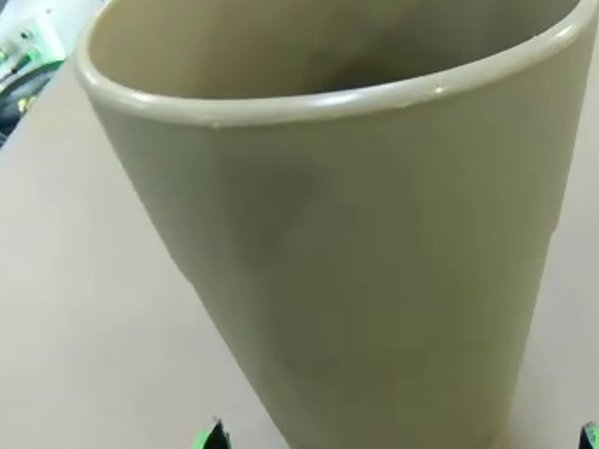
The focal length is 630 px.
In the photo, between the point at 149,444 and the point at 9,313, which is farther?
the point at 9,313

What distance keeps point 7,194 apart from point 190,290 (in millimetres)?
170

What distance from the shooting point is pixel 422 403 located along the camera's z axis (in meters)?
0.119

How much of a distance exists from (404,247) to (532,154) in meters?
0.023

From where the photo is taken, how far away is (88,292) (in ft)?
0.937

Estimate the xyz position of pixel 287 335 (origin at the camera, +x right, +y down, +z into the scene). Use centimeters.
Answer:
(-0.2, 1.9, 10.6)

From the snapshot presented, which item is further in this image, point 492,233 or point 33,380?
point 33,380

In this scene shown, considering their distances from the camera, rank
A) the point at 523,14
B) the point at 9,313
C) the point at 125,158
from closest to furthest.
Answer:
the point at 125,158, the point at 523,14, the point at 9,313

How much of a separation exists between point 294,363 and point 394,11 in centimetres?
8.2

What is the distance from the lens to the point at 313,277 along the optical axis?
0.091 m

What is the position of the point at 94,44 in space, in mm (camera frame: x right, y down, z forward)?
(-35, -30, 100)

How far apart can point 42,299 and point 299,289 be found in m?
0.234

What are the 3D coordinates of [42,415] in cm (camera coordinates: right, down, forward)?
(-10.9, 7.6, 23.8)

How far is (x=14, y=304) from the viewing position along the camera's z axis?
0.953ft

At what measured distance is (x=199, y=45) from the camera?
0.431 feet

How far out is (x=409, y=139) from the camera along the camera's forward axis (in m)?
0.073

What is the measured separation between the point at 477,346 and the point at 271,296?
0.135 feet

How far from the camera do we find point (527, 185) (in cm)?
8.8

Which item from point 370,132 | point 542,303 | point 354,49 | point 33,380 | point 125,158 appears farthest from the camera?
point 33,380

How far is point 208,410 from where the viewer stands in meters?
0.227

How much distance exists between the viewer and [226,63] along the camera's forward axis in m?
0.138

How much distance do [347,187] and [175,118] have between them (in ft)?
0.076

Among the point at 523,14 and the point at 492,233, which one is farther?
the point at 523,14
